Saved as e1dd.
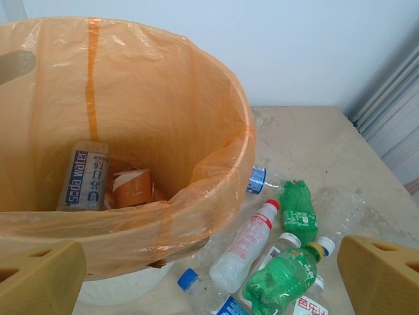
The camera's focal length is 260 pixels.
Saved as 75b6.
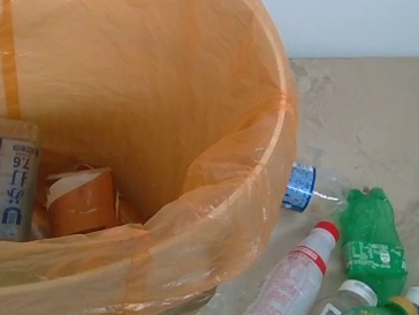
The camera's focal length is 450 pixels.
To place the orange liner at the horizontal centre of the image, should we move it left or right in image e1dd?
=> right
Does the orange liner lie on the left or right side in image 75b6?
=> left
